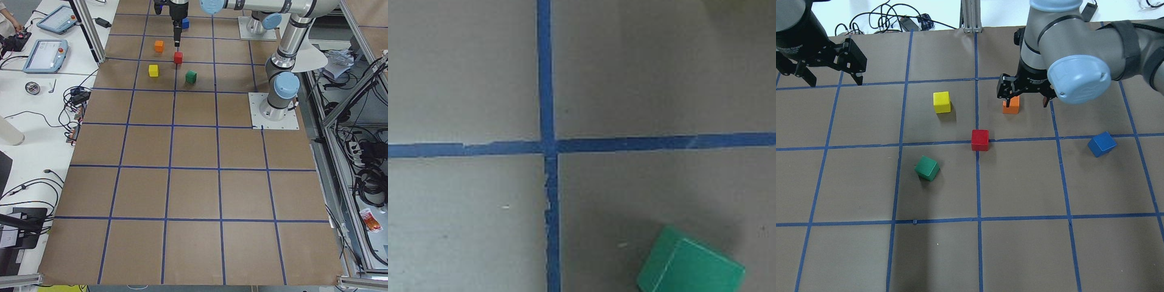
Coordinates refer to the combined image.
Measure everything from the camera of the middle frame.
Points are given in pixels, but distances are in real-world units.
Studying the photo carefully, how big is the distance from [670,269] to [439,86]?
205 millimetres

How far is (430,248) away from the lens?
1.628ft

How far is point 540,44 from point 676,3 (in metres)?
0.101

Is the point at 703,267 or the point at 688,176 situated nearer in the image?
the point at 703,267

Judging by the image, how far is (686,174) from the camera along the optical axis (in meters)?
0.512

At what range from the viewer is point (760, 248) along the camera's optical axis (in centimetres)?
52.2

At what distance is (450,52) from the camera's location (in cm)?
48.7

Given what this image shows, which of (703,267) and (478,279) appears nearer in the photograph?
(703,267)

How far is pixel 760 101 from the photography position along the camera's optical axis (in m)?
0.514

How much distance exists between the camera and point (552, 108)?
0.498 metres

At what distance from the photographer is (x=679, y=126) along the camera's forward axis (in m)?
0.509

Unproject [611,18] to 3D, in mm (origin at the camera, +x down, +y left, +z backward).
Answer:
(-92, -21, -498)

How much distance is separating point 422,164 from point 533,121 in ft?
0.285

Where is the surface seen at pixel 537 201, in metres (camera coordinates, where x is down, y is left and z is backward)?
(0.041, 0.032, -0.502)

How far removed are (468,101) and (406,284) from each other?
144 millimetres

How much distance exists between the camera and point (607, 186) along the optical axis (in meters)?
0.507
